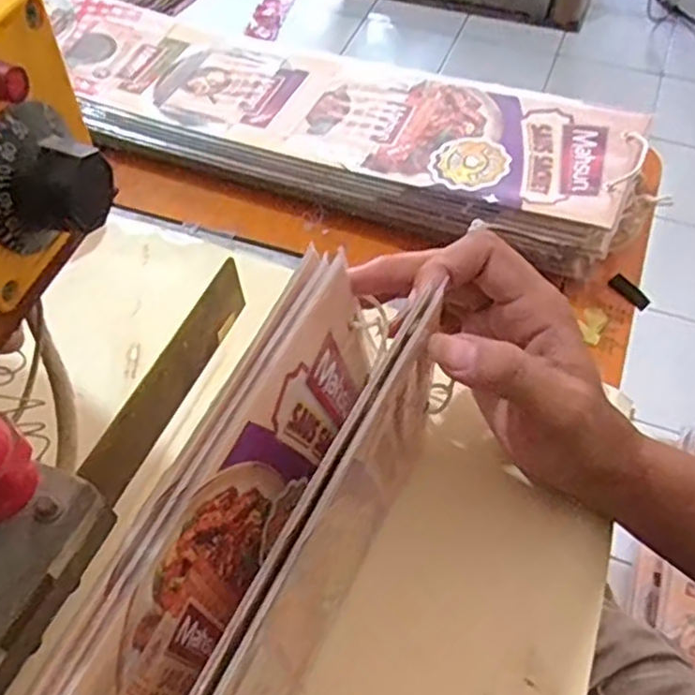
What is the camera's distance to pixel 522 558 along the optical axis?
0.374 m

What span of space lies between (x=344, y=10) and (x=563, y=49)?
765mm

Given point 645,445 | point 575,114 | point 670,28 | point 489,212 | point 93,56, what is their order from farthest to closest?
1. point 670,28
2. point 93,56
3. point 575,114
4. point 489,212
5. point 645,445

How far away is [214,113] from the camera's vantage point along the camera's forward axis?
537 millimetres

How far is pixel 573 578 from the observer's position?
36.8cm

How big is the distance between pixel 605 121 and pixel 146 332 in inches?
13.73

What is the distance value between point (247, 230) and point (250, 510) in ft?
0.944

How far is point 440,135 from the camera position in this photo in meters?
0.511

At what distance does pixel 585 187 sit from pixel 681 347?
132.5cm

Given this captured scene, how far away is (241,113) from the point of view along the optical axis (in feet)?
1.748

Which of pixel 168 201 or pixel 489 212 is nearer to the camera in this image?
pixel 489 212

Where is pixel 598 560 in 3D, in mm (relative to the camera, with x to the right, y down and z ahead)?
(137, 116, 376)

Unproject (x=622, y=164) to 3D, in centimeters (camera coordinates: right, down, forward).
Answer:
(18.0, -11.9, 47.4)

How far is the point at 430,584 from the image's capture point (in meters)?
0.359

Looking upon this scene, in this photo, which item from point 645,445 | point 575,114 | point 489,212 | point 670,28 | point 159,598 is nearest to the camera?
point 159,598

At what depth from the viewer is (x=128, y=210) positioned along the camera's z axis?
1.764 feet

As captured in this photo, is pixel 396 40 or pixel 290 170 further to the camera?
pixel 396 40

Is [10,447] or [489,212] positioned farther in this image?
[489,212]

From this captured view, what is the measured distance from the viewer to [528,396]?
0.308m

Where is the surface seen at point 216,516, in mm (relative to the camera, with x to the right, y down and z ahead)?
(-52, 68, 272)

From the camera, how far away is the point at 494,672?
334mm

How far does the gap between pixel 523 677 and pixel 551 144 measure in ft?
1.131

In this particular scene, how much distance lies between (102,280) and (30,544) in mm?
272
